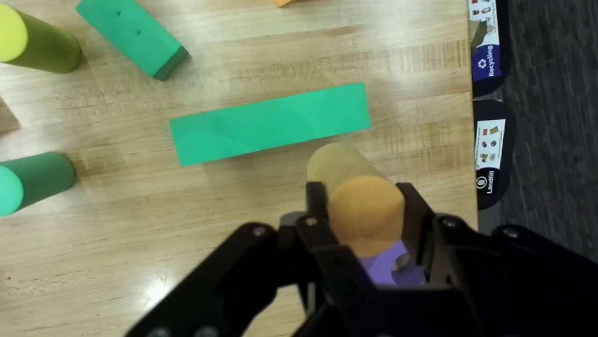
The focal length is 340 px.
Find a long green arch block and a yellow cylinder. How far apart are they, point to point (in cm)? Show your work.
Long green arch block: pixel (271, 124), depth ~ 26.0 cm
Yellow cylinder: pixel (51, 44), depth ~ 25.9 cm
Offset across the image ~ 17.6 cm
Depth offset = 26.0 - 25.9 = 0.1 cm
Straight-line distance = sqrt(offset across the image**2 + depth offset**2) = sqrt(17.6**2 + 0.1**2) = 17.6 cm
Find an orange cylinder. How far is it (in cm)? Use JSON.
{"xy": [366, 215], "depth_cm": 14.5}
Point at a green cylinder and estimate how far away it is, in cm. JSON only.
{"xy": [46, 180], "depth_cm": 27.6}
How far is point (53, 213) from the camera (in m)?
0.323
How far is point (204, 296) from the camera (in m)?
0.087
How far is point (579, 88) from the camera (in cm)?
149.8
